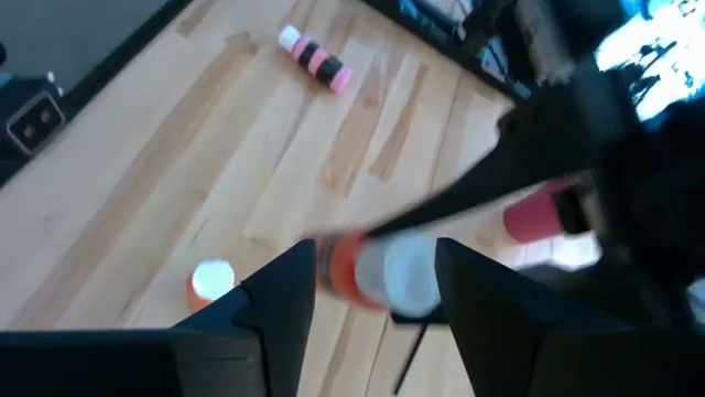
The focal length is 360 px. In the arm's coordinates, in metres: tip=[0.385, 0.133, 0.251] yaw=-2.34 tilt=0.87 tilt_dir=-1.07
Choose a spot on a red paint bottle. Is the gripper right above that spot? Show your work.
Red paint bottle: at (322, 64)
Going straight down, the gripper lands at: (364, 269)
Gap right in the image ≈ 0.029 m (measured parallel to the ground, though from here the point appears left of the landing spot)
Gap up in the image ≈ 0.309 m
Image right, in the arm's axes = (cos(yaw), sin(yaw)) = (cos(-2.34), sin(-2.34)) = (-0.696, -0.718)
Image up, in the arm's axes = (-sin(yaw), cos(yaw)) = (0.718, -0.696)
Move = gap right · image right + gap up · image up = 0.029 · (-0.696, -0.718) + 0.309 · (0.718, -0.696) = (0.202, -0.236) m
New position = tip + move = (0.385, 0.133) + (0.202, -0.236) = (0.587, -0.103) m
Distance to move = √(0.202² + (-0.236)²) = 0.311 m
Lined up (within 0.02 m)? 0.311 ≥ 0.02, so no
